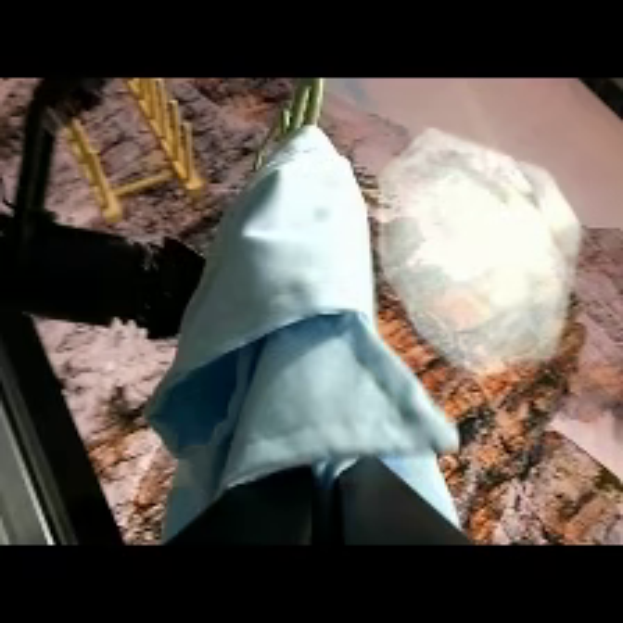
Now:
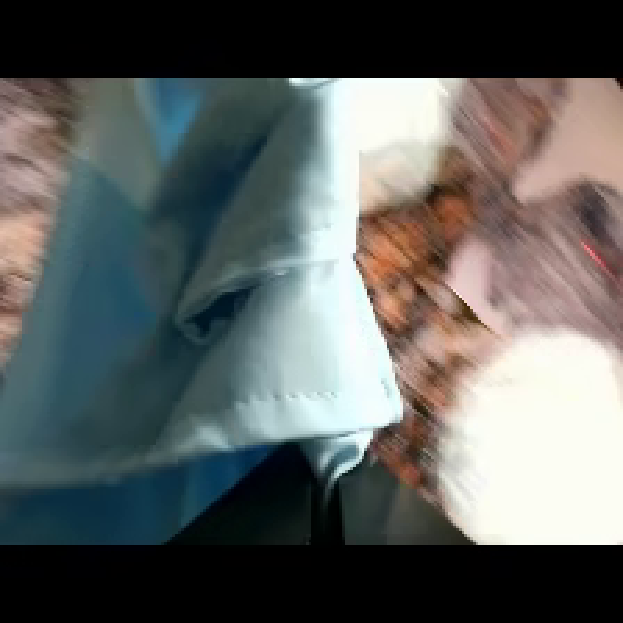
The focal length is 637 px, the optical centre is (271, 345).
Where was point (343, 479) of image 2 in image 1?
on the gripper
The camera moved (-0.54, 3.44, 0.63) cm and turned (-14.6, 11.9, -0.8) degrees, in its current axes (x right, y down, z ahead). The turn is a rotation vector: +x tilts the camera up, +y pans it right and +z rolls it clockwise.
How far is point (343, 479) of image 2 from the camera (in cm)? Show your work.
Match in image 1: it moves with the camera, so can't triangulate
Depth by eye ≈ 13.3 cm
